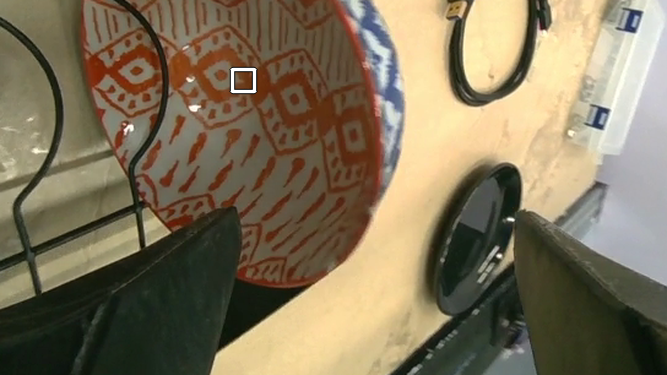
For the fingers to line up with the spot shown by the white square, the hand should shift 4.3 centimeters to the left.
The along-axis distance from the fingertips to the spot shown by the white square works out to 4.2 centimeters.
